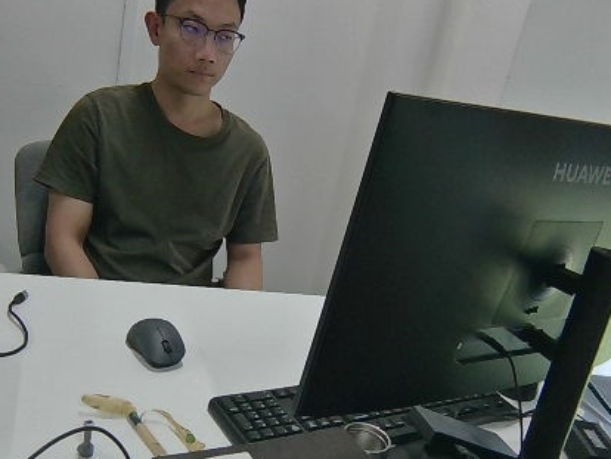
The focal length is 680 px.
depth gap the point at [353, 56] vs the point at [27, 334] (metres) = 1.5
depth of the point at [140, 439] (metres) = 0.8
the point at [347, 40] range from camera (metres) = 2.4
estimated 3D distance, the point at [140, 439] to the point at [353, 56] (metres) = 1.9
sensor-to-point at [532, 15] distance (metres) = 1.8
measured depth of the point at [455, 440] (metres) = 0.8
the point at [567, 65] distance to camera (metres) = 1.9
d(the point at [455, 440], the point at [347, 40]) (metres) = 1.8
